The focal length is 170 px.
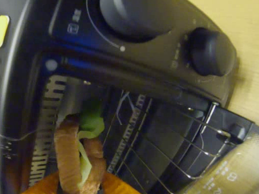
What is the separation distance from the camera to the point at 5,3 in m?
0.392

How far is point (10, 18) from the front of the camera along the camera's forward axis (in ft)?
1.369

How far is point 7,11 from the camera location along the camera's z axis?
1.330ft

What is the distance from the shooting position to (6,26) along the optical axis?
420mm

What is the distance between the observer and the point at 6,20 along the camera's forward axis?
1.361 ft
